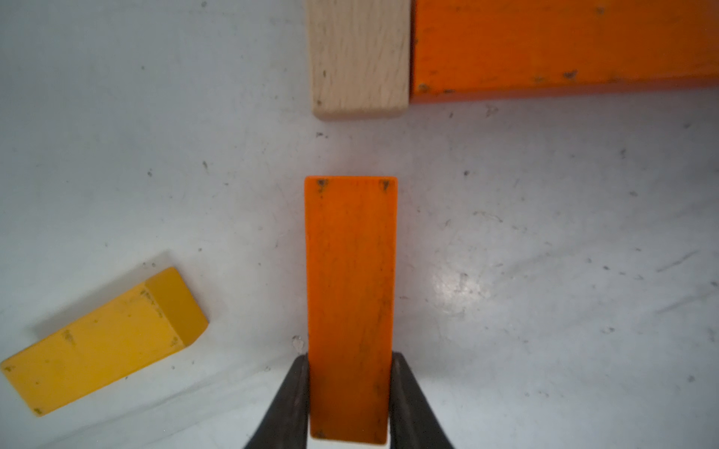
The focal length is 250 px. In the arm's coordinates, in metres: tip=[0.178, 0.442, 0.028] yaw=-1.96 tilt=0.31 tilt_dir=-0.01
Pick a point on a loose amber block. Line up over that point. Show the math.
Loose amber block: at (105, 341)
Going straight down, the gripper lands at: (350, 367)
Gap right in the image ~ -0.096 m
Gap up in the image ~ 0.006 m
Image right, in the arm's axes = (cos(yaw), sin(yaw)) = (cos(-1.96), sin(-1.96)) = (-0.379, -0.925)
Image up, in the arm's axes = (-sin(yaw), cos(yaw)) = (0.925, -0.379)
Move = gap right * image right + gap up * image up = -0.096 * (-0.379, -0.925) + 0.006 * (0.925, -0.379) = (0.042, 0.087) m
New position = tip + move = (0.178, 0.442) + (0.042, 0.087) = (0.220, 0.529) m
Length of the move = sqrt(0.042**2 + 0.087**2) = 0.097 m
Lined up already (within 0.02 m)? 0.097 >= 0.02, so no
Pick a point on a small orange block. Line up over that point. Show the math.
Small orange block: at (351, 303)
Going straight down, the gripper lands at: (350, 367)
Gap right in the image ~ 0.002 m
Gap up in the image ~ 0.030 m
Image right, in the arm's axes = (cos(yaw), sin(yaw)) = (cos(-1.96), sin(-1.96)) = (-0.379, -0.925)
Image up, in the arm's axes = (-sin(yaw), cos(yaw)) = (0.925, -0.379)
Move = gap right * image right + gap up * image up = 0.002 * (-0.379, -0.925) + 0.030 * (0.925, -0.379) = (0.027, -0.013) m
New position = tip + move = (0.178, 0.442) + (0.027, -0.013) = (0.205, 0.429) m
Length of the move = sqrt(0.027**2 + (-0.013)**2) = 0.030 m
Lined up already (within 0.02 m)? 0.030 >= 0.02, so no
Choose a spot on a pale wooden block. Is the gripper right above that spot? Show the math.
Pale wooden block: at (358, 57)
Going straight down, the gripper lands at: (350, 367)
Gap right in the image ~ 0.003 m
Gap up in the image ~ 0.096 m
Image right, in the arm's axes = (cos(yaw), sin(yaw)) = (cos(-1.96), sin(-1.96)) = (-0.379, -0.925)
Image up, in the arm's axes = (-sin(yaw), cos(yaw)) = (0.925, -0.379)
Move = gap right * image right + gap up * image up = 0.003 * (-0.379, -0.925) + 0.096 * (0.925, -0.379) = (0.088, -0.039) m
New position = tip + move = (0.178, 0.442) + (0.088, -0.039) = (0.266, 0.403) m
Length of the move = sqrt(0.088**2 + (-0.039)**2) = 0.096 m
Lined up (within 0.02 m)? 0.096 >= 0.02, so no
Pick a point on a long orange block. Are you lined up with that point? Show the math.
Long orange block: at (564, 43)
Going straight down, the gripper lands at: (350, 367)
Gap right in the image ~ 0.057 m
Gap up in the image ~ 0.099 m
Image right, in the arm's axes = (cos(yaw), sin(yaw)) = (cos(-1.96), sin(-1.96)) = (-0.379, -0.925)
Image up, in the arm's axes = (-sin(yaw), cos(yaw)) = (0.925, -0.379)
Move = gap right * image right + gap up * image up = 0.057 * (-0.379, -0.925) + 0.099 * (0.925, -0.379) = (0.070, -0.090) m
New position = tip + move = (0.178, 0.442) + (0.070, -0.090) = (0.248, 0.352) m
Length of the move = sqrt(0.070**2 + (-0.090)**2) = 0.114 m
Lined up (within 0.02 m)? 0.114 >= 0.02, so no
